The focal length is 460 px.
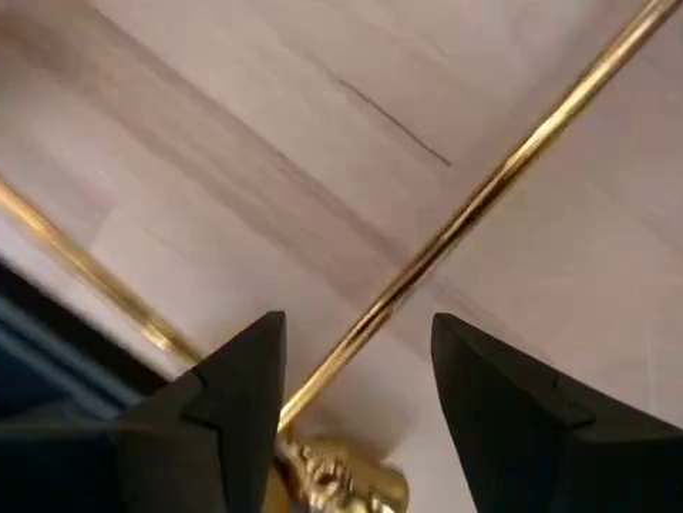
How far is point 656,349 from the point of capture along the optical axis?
5.35 inches

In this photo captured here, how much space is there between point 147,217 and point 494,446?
11.6cm

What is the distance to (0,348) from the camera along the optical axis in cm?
16.7

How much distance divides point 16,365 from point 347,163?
0.148 meters

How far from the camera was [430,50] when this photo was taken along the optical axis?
0.116 meters

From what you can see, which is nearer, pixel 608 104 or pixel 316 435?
pixel 608 104

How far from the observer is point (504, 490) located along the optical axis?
0.076 meters

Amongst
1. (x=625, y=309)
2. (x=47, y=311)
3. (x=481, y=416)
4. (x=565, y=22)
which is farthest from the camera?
(x=47, y=311)

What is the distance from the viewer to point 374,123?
0.123 metres

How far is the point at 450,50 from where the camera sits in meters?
0.115

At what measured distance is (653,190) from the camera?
0.121 meters

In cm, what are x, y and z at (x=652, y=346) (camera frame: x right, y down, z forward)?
(8.9, 2.6, 13.6)

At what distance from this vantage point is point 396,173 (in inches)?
5.01

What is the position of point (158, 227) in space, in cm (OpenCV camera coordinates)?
(-5.8, -0.9, 14.3)

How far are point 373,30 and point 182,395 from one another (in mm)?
97

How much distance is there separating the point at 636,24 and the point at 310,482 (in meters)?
0.160

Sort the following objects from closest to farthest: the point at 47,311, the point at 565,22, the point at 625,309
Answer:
the point at 565,22 < the point at 625,309 < the point at 47,311

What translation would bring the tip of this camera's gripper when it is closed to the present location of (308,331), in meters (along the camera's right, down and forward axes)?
(-0.016, 0.006, 0.039)

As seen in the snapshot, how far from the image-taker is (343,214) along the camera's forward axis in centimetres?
13.3

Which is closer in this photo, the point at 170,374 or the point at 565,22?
the point at 565,22

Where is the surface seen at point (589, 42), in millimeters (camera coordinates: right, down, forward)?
(59, -51, 111)

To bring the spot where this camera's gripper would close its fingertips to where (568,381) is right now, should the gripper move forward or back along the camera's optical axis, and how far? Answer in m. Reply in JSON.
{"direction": "back", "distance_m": 0.036}

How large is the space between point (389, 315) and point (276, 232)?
0.043 metres

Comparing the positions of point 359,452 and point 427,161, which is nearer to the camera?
point 427,161

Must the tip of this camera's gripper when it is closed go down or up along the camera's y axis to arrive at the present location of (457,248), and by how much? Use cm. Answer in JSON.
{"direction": "up", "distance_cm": 2.0}

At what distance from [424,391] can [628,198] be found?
8.1cm

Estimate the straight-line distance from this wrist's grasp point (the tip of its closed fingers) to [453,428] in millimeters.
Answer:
28
